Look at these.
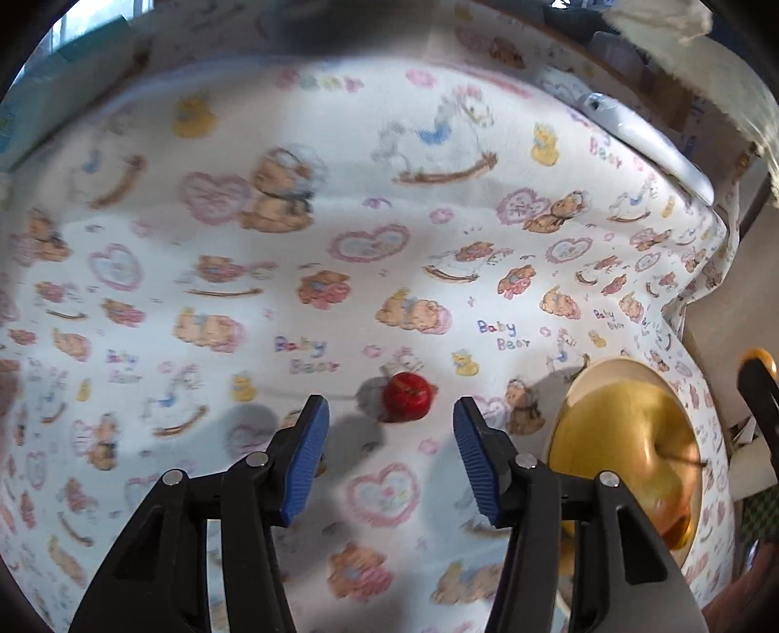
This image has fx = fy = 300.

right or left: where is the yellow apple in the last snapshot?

Right.

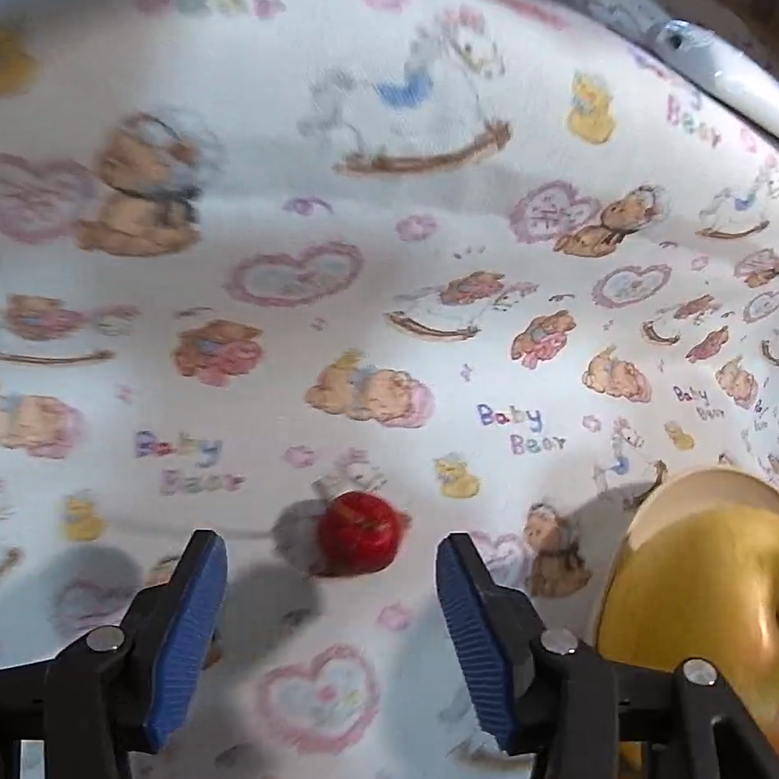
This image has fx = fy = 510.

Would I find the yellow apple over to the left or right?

Right.

